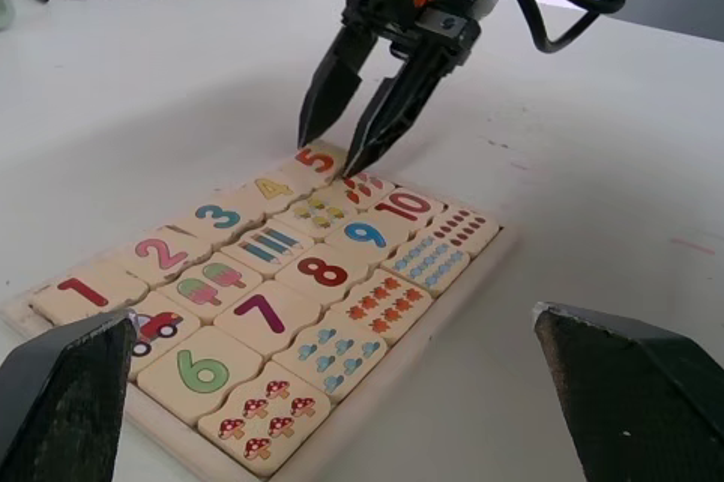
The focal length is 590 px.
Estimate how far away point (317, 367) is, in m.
0.200
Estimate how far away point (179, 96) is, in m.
0.386
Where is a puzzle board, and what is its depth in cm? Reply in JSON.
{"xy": [287, 304], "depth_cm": 22.4}
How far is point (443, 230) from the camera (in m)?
0.276
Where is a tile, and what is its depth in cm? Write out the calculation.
Pixel: (271, 415)
Edges: (236, 389), (297, 447)
Span in pixels = sqrt((297 - 236)^2 + (447 - 389)^2) = 84 px
Actual span: about 2.7 cm
Distance = focal length * actual span / span in pixels = 590 * 2.7 / 84 = 19.0 cm
